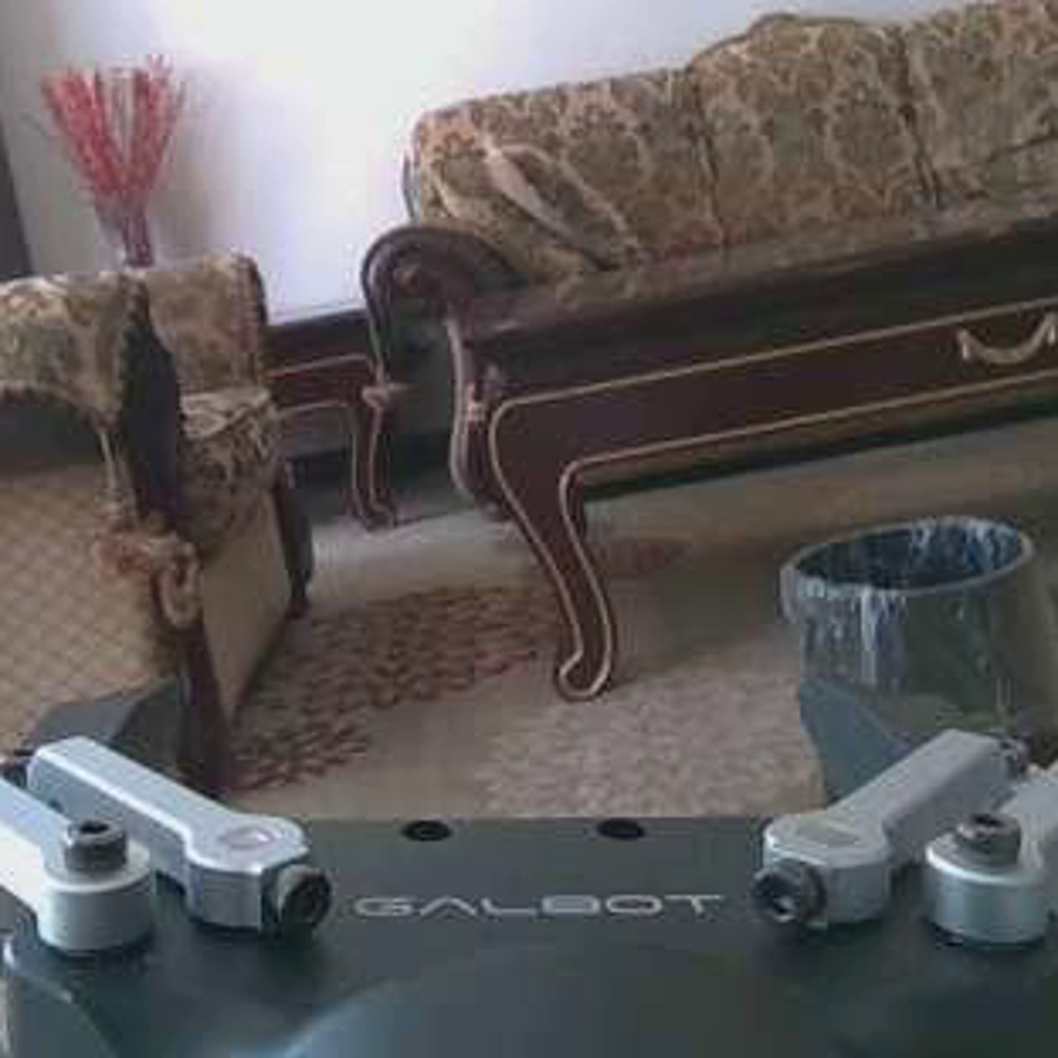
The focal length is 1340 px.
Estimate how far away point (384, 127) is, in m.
3.723
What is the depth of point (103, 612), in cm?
156.1
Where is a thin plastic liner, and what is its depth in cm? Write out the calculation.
Location: (920, 615)
Opposite edges: (798, 635), (1049, 635)
Size in pixels = 1049 - 798 = 251 px
Actual size ≈ 20.9 cm
Depth = focal length · actual size / size in pixels = 1340 · 20.9 / 251 = 111.6 cm
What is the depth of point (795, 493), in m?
2.629
